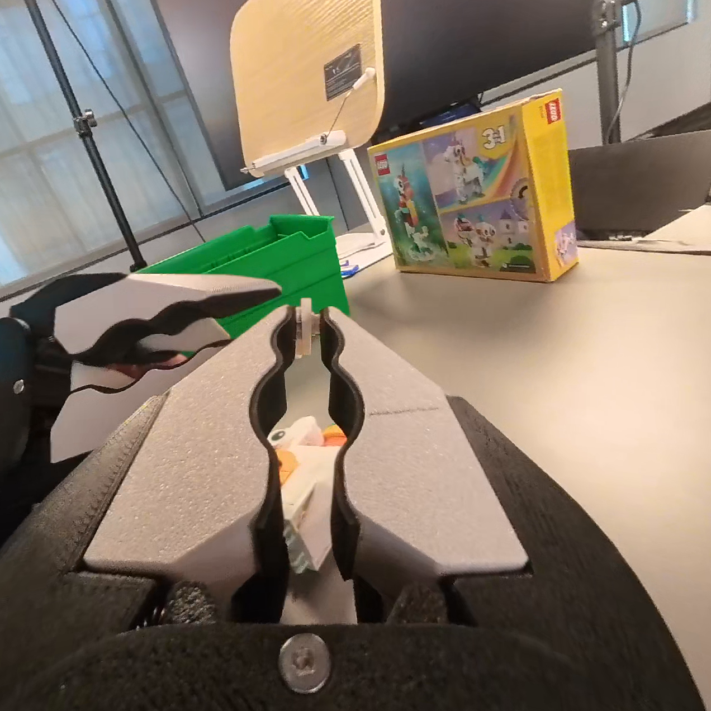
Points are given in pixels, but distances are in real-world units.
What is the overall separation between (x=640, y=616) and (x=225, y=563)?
56 millimetres

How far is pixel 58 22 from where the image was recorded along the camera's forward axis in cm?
217.8

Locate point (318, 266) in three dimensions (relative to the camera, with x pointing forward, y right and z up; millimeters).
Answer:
(424, -39, 85)

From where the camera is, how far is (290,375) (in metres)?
0.390

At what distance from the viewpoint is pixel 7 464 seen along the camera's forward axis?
0.162 m

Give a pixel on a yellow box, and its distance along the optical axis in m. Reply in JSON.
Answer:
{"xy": [478, 192], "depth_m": 0.402}

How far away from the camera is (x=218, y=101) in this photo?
1.379 metres

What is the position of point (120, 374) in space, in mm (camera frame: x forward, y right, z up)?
(201, -112, -9)

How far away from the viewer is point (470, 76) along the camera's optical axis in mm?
1698

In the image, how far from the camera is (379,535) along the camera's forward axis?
0.069m

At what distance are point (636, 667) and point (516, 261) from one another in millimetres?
386

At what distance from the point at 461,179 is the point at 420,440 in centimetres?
37.4

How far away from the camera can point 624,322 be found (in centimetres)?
31.4

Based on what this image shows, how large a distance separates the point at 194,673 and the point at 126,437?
0.047 m

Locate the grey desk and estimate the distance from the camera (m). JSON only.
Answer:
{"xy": [615, 395], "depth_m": 0.254}

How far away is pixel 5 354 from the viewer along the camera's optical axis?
6.99 inches

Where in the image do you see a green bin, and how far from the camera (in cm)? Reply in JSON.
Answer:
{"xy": [273, 261], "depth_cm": 39.8}
